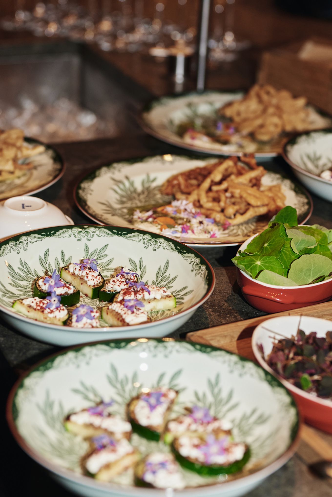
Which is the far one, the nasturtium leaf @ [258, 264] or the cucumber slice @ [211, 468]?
The nasturtium leaf
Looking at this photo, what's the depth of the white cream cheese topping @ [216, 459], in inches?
~25.0 inches
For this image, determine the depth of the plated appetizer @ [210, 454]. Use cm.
~63.8 centimetres
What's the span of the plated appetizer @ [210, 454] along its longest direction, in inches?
~2.3 inches
